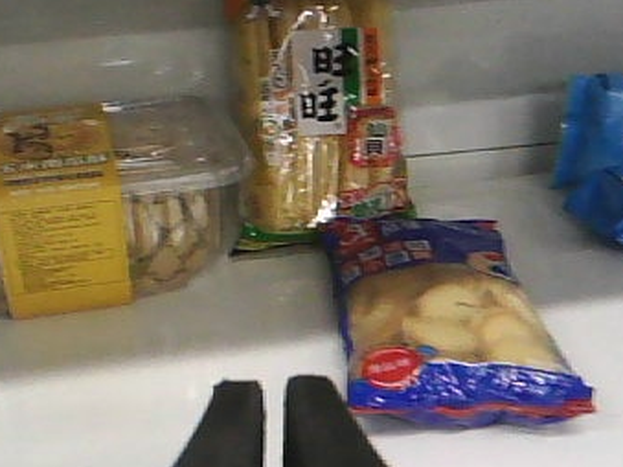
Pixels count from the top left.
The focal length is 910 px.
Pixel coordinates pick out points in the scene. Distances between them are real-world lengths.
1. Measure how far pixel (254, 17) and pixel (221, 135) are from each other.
Roughly 3.3 inches in a straight line.
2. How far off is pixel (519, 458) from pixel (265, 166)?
About 10.2 inches, straight-line.
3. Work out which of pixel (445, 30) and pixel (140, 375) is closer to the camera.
Pixel (140, 375) is closer.
